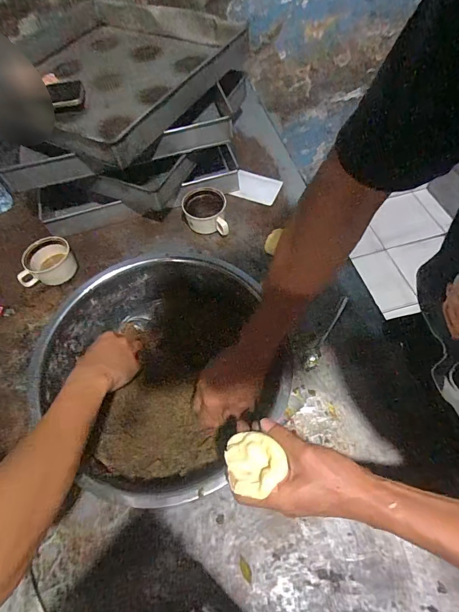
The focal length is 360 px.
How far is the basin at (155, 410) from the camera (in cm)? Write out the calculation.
Edge pixels: (28, 379), (292, 377)
True span ≈ 39.8 cm
Apparent span = √((292 − 28)² + (379 − 377)²) = 264 px
Distance from the camera = focal length × true span ÷ apparent span = 360 × 39.8 ÷ 264 = 54.3 cm
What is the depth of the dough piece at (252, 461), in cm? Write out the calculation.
Edge pixels: (256, 431), (256, 500)
True span ≈ 7.2 cm
Apparent span = 500 − 431 = 69 px
Distance from the camera = focal length × true span ÷ apparent span = 360 × 7.2 ÷ 69 = 37.6 cm
